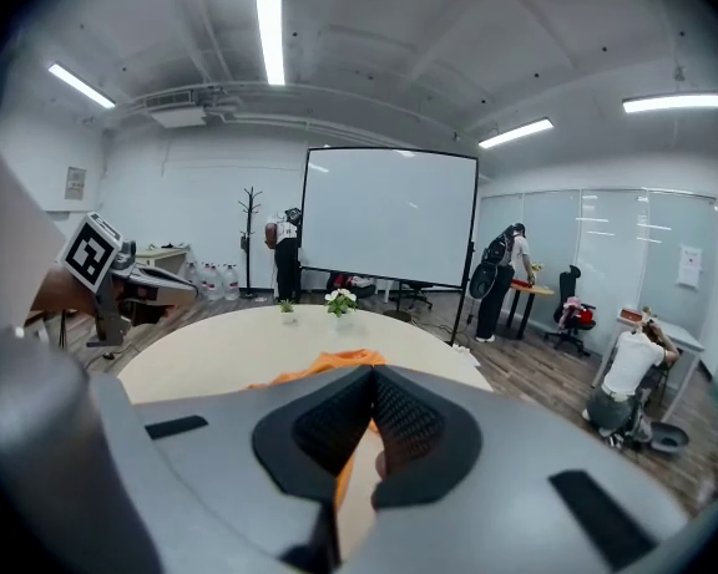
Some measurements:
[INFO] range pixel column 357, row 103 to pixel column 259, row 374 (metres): 3.90
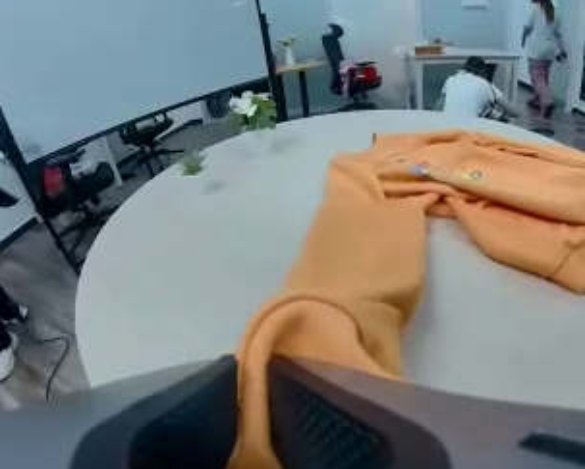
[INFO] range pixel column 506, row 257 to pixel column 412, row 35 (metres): 3.78
